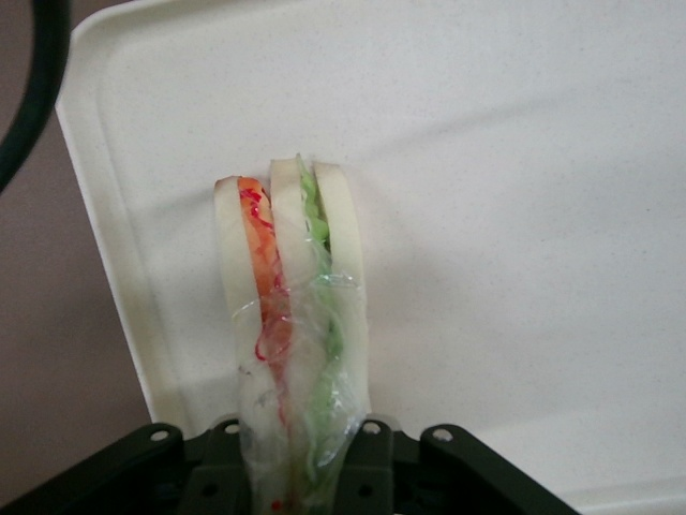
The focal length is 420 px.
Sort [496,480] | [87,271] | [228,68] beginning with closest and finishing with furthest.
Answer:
1. [496,480]
2. [228,68]
3. [87,271]

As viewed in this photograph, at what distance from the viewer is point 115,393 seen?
203mm

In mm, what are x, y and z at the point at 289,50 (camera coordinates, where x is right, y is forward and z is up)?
(-23, 170, 87)

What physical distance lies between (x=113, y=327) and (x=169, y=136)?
9.4 centimetres

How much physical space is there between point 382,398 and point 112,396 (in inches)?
5.23

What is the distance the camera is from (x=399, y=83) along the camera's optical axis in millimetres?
170

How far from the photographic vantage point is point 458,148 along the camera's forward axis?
0.571 feet

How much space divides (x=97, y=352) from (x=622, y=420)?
251mm

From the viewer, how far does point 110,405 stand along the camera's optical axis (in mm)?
205

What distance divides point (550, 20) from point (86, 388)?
0.27 meters

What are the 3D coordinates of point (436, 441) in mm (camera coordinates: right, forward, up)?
(22, 99, -43)

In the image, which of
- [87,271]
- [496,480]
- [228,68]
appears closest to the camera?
[496,480]

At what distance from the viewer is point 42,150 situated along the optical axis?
18.4 cm

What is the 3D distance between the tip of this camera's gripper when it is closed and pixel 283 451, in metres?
0.06

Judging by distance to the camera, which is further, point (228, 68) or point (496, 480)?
point (228, 68)

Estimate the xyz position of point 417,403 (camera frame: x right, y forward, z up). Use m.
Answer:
(0.034, 0.195, -0.066)

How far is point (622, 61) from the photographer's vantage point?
0.542ft

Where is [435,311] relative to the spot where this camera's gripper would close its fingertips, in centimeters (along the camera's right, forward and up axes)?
(5.2, 2.3, 3.1)

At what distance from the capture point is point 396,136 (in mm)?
174

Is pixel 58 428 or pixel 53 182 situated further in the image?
pixel 58 428

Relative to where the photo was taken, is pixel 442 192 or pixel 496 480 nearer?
pixel 496 480

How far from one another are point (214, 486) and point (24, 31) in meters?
0.20

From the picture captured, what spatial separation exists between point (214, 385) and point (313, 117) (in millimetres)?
131

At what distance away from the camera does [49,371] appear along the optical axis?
20.3 centimetres

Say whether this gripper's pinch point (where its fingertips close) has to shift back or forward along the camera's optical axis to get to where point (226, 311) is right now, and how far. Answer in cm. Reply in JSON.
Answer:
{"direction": "forward", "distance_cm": 2.8}

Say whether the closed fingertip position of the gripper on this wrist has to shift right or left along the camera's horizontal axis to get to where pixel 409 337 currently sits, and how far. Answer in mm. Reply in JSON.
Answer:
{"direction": "right", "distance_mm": 41}

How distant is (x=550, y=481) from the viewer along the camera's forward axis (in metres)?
0.20
